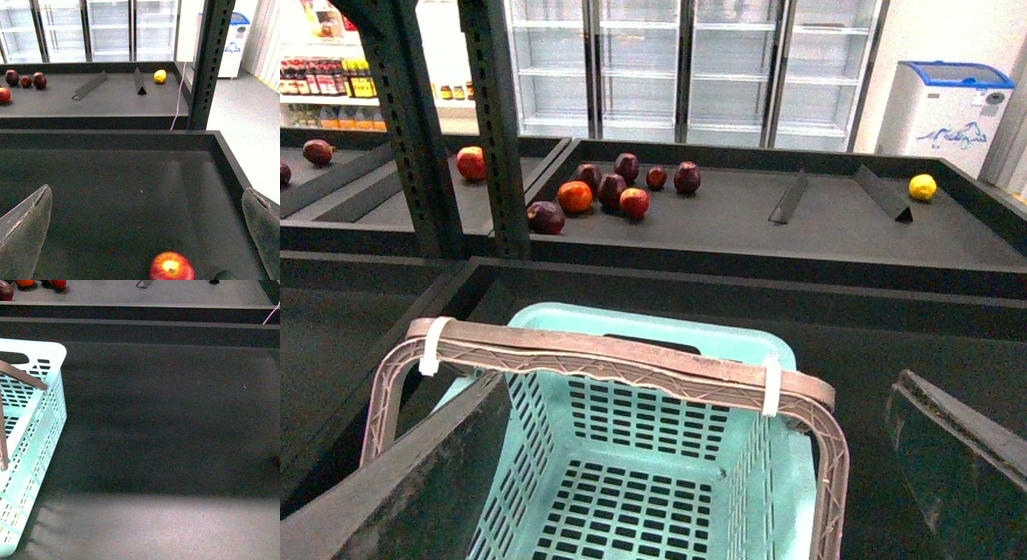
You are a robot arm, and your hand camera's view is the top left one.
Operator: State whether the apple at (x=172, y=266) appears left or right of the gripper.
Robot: That's right.
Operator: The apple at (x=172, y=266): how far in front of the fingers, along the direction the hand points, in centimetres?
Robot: Estimated 16.8 centimetres.
